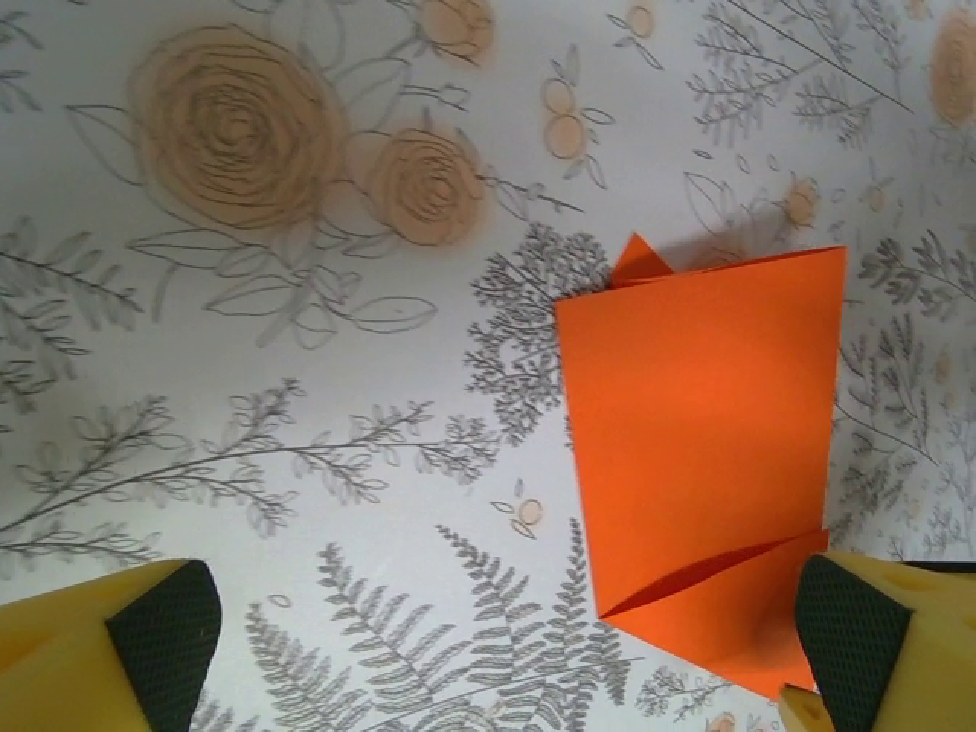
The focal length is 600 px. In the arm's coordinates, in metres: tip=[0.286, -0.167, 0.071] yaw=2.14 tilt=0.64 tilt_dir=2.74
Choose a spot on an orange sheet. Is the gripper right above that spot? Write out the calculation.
Orange sheet: pixel (699, 372)
Where the gripper would land: (377, 488)
Offset right in the image ≈ 0.105 m
Offset up in the image ≈ 0.021 m
Image right, in the arm's axes = (cos(yaw), sin(yaw)) = (cos(2.14), sin(2.14)) = (-0.539, 0.842)
Image up, in the arm's axes = (-sin(yaw), cos(yaw)) = (-0.842, -0.539)
Move = offset right × image right + offset up × image up = 0.105 × (-0.539, 0.842) + 0.021 × (-0.842, -0.539) = (-0.074, 0.077) m
New position = tip + move = (0.286, -0.167) + (-0.074, 0.077) = (0.212, -0.090) m
Distance to move = √((-0.074)² + 0.077²) = 0.107 m
Lined up (within 0.02 m)? 0.107 ≥ 0.02, so no
